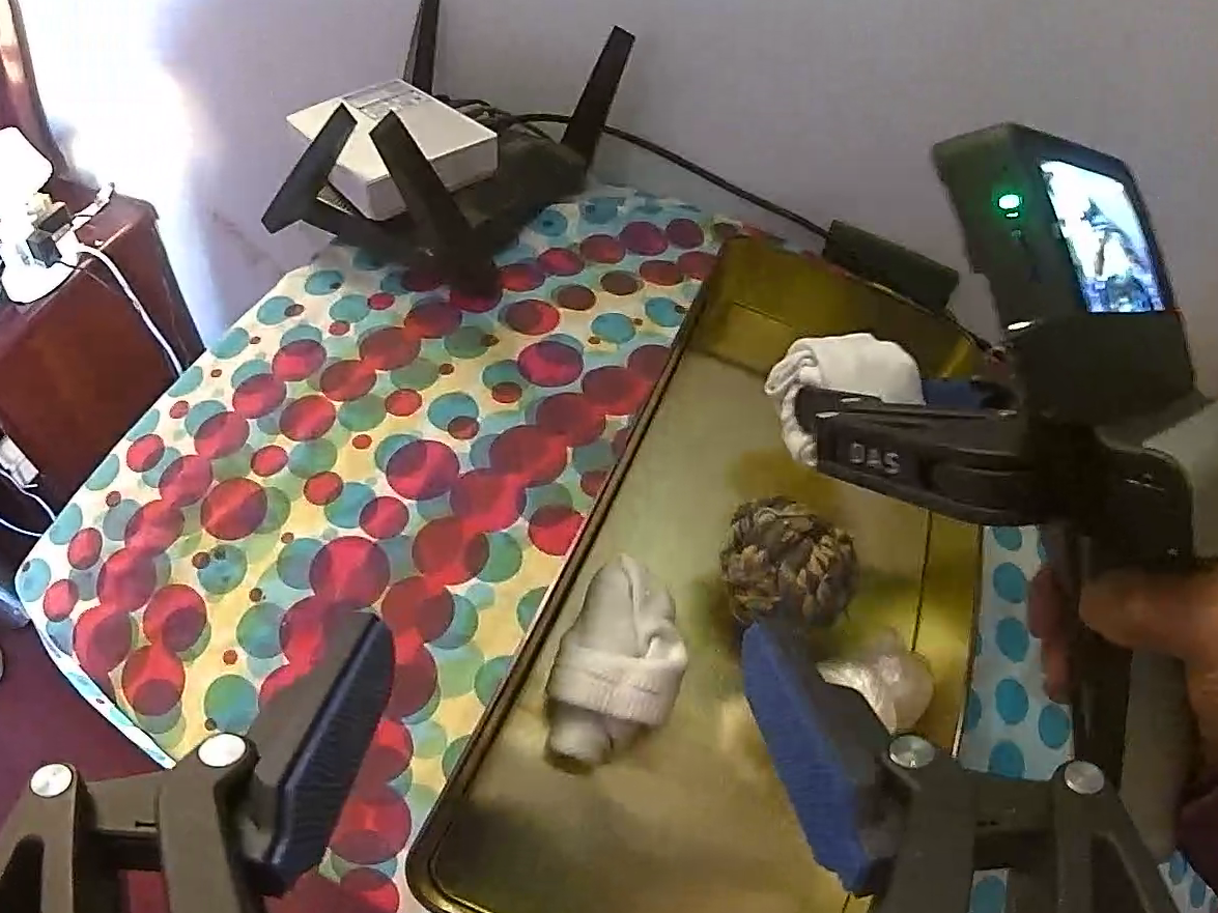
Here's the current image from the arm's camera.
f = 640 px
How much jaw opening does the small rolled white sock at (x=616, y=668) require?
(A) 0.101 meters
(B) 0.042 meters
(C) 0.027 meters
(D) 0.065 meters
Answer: B
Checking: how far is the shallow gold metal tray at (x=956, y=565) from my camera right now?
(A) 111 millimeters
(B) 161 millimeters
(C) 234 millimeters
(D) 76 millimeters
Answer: C
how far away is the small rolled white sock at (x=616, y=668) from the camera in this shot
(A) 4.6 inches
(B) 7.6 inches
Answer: B
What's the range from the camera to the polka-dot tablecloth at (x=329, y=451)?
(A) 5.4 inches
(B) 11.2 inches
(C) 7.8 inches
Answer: B
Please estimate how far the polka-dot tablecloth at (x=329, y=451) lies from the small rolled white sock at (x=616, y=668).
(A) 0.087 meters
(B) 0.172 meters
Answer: B
